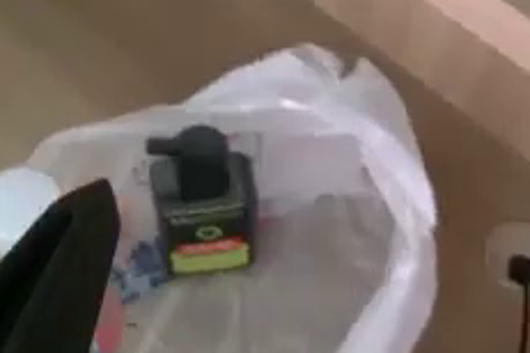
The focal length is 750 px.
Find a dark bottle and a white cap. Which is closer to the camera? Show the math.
Dark bottle: pixel (205, 209), depth ≈ 44.3 cm
White cap: pixel (12, 205), depth ≈ 33.0 cm
Compare the depths: 33.0 < 44.3
Closer to the camera: white cap
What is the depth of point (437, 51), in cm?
58.7
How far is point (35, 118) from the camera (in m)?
0.568
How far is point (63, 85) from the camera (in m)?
0.585
